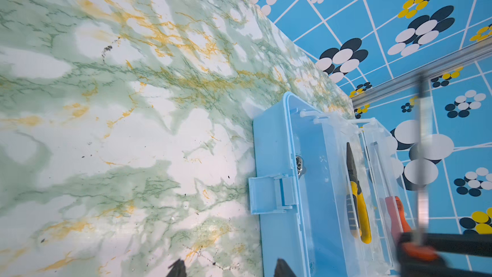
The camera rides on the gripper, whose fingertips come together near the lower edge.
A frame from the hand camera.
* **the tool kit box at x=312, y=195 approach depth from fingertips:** 9 in
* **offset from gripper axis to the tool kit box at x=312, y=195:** right: 6 in; down: 5 in
